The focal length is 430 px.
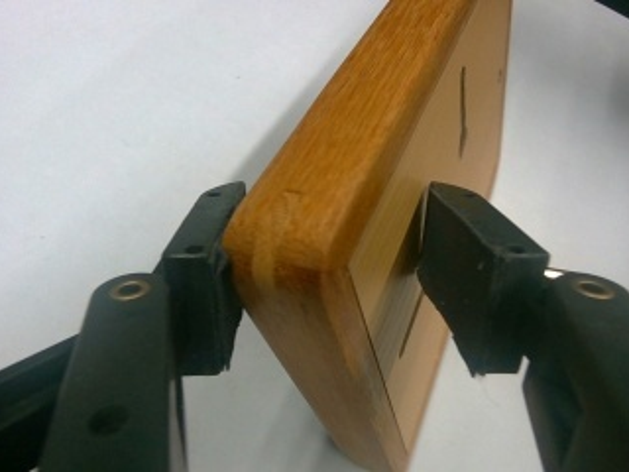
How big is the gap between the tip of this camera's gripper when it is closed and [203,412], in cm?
8.9

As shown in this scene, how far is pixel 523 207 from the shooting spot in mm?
234

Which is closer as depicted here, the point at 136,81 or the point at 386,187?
the point at 386,187

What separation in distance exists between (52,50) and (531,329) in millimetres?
249

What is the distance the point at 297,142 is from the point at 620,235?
0.236 m

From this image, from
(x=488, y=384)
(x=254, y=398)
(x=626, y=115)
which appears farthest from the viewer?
(x=626, y=115)

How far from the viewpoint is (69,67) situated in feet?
0.697

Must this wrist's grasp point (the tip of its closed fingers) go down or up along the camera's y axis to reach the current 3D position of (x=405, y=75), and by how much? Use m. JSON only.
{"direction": "up", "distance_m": 0.028}

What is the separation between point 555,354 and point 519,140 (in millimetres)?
229

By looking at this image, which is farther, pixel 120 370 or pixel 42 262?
pixel 42 262

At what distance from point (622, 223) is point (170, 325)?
26.9 centimetres

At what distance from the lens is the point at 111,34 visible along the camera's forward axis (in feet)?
0.758

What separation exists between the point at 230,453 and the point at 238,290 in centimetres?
9.2

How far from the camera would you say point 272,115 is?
22.7cm

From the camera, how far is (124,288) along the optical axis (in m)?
0.074

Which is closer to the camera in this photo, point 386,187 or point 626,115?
point 386,187

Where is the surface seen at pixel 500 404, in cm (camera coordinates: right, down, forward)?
(7.6, 6.9, 17.5)

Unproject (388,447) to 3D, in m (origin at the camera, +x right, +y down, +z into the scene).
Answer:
(0.021, 0.059, 0.119)

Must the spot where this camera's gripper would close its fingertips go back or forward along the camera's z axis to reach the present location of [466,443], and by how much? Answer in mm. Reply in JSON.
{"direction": "forward", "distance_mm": 56}

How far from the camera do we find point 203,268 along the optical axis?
0.075m

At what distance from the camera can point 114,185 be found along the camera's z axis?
0.607ft

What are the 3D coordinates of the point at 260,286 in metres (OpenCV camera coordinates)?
(-0.010, 0.009, 0.075)

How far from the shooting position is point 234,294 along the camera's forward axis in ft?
0.266

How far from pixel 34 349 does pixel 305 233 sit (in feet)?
0.430

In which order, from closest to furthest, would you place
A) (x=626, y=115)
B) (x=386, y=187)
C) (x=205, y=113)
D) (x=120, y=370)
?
1. (x=120, y=370)
2. (x=386, y=187)
3. (x=205, y=113)
4. (x=626, y=115)

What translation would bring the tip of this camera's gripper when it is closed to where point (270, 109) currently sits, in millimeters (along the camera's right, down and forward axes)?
(-28, -63, 121)

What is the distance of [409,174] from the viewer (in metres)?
0.088
